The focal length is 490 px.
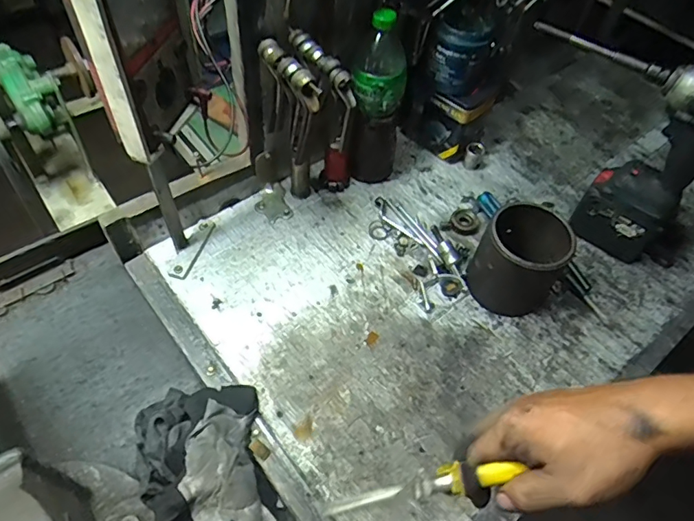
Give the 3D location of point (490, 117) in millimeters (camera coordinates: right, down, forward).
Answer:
(268, -267, 925)

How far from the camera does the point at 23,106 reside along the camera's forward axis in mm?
747

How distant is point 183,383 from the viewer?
650 millimetres

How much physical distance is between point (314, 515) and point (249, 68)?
1.728ft

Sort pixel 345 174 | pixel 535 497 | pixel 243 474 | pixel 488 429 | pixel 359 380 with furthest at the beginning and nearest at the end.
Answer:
pixel 345 174
pixel 359 380
pixel 243 474
pixel 488 429
pixel 535 497

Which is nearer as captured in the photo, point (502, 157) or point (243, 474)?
point (243, 474)

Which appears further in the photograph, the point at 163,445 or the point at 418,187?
the point at 418,187

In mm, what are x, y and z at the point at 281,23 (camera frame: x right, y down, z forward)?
(-78, -281, 587)

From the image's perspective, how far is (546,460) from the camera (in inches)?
13.21

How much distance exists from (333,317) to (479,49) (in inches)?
17.64

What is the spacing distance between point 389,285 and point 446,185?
0.232 meters

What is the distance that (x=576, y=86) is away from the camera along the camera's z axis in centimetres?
102.9

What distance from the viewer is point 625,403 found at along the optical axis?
333mm

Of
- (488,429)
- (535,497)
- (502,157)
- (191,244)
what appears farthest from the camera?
(502,157)

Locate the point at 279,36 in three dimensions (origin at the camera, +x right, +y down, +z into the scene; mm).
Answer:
(-82, -271, 597)

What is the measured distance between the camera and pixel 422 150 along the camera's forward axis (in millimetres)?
885

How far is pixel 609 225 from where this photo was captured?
2.450 ft

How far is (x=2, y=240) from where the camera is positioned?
1698 mm

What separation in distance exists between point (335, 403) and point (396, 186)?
38.8cm

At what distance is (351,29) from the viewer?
2.127ft

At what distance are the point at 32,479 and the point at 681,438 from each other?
49.2 centimetres

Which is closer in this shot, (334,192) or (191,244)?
(191,244)

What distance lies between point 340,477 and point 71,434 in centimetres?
33.1
